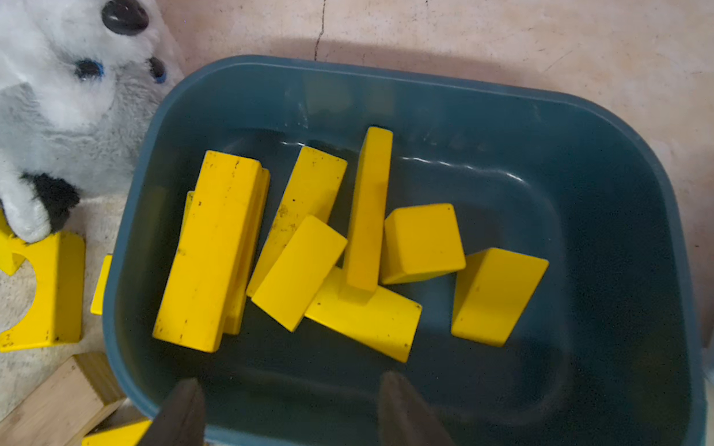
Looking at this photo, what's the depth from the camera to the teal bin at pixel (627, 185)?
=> Approximately 216 millimeters.
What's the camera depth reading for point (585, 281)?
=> Roughly 240 millimeters.
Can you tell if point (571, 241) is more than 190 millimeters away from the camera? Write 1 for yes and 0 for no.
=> 1
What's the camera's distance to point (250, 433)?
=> About 150 millimeters from the camera.
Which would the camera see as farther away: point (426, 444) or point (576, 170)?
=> Point (576, 170) is further.
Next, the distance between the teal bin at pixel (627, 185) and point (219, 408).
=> About 216 millimeters apart.
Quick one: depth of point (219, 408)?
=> That's 163 millimeters.
